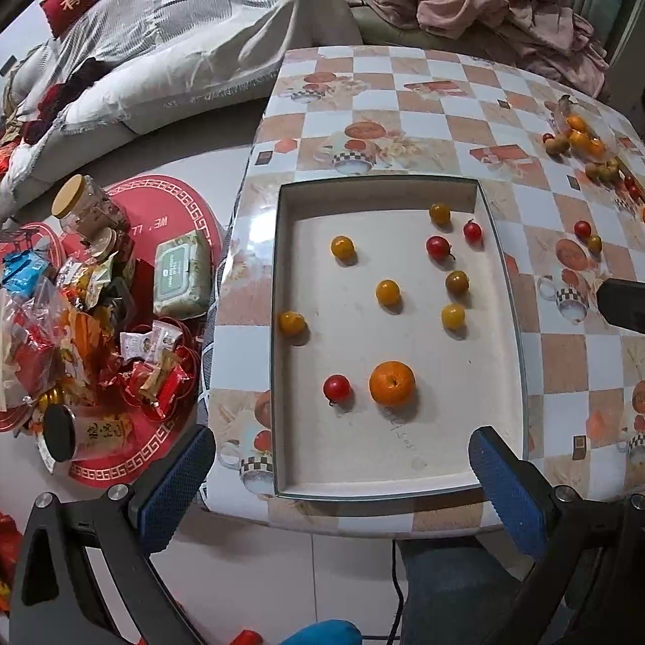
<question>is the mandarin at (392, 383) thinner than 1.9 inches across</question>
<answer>yes</answer>
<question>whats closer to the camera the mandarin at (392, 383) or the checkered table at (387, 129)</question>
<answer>The mandarin sits closer.</answer>
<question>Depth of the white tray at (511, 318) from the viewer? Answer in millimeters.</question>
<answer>240 millimeters, roughly.</answer>
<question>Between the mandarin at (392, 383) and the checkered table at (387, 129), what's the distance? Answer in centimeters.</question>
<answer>Looks like 32.5 centimeters.</answer>
